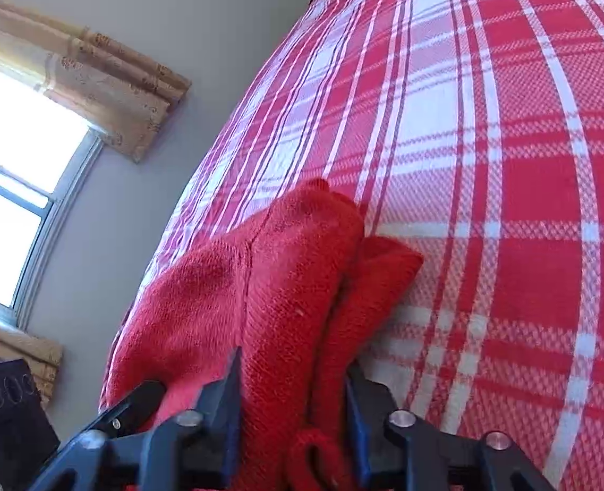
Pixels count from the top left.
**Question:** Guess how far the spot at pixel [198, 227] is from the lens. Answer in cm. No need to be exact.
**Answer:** Maybe 39 cm.

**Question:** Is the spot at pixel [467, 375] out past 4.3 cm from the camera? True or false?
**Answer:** True.

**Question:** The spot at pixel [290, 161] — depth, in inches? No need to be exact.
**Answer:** It's about 12 in away.

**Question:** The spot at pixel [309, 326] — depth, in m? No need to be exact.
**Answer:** Close to 0.10 m.

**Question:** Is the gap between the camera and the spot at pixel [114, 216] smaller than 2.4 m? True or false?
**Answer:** True.

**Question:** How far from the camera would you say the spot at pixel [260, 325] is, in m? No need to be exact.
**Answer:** It's 0.10 m away.

